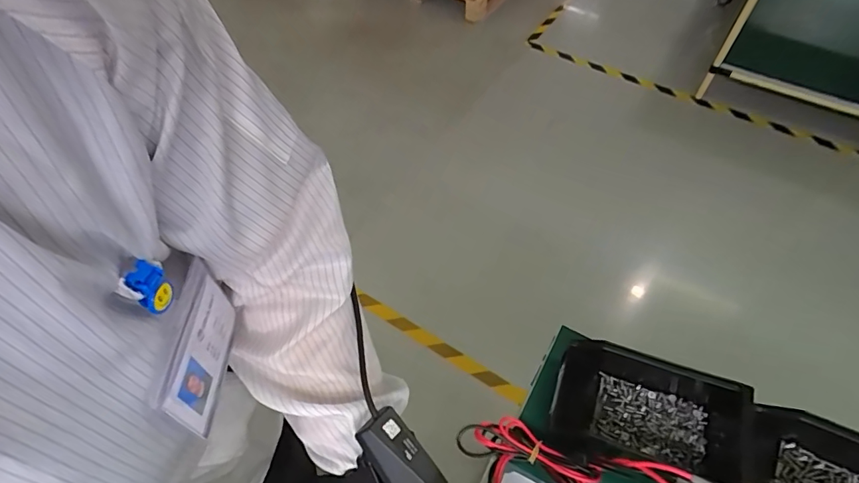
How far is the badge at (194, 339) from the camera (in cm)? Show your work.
Opposite edges: (208, 267), (176, 421)
True span: about 10.2 cm
Span in pixels = sqrt((208 - 176)^2 + (421 - 267)^2) = 157 px
Focal length: about 450 px
Distance = focal length * true span / span in pixels = 450 * 10.2 / 157 = 29.2 cm
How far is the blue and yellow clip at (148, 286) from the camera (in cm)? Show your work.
Opposite edges: (123, 272), (173, 298)
True span: about 3.0 cm
Span in pixels = sqrt((173 - 123)^2 + (298 - 272)^2) = 56 px
Distance = focal length * true span / span in pixels = 450 * 3.0 / 56 = 24.1 cm
